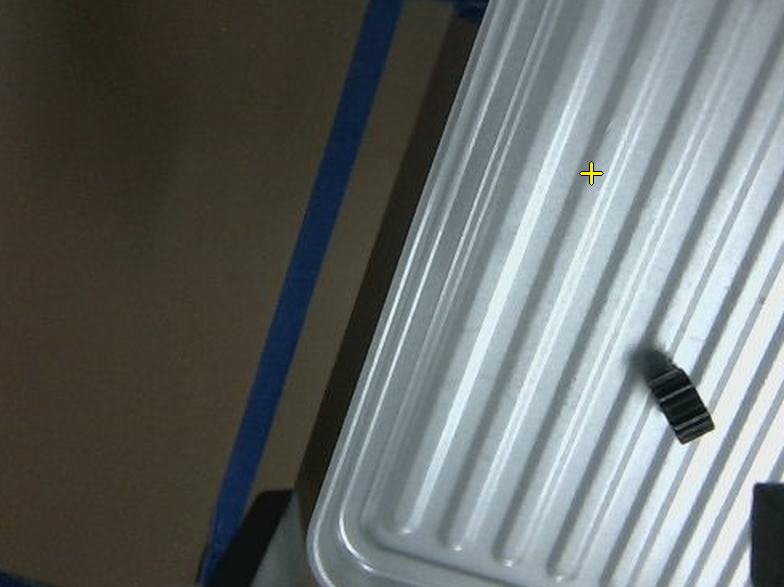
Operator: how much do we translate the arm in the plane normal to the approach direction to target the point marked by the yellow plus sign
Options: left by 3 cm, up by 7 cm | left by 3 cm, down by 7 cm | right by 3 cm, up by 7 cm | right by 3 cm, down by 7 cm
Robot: right by 3 cm, up by 7 cm
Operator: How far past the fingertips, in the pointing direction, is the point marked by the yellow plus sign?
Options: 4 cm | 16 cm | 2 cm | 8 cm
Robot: 8 cm
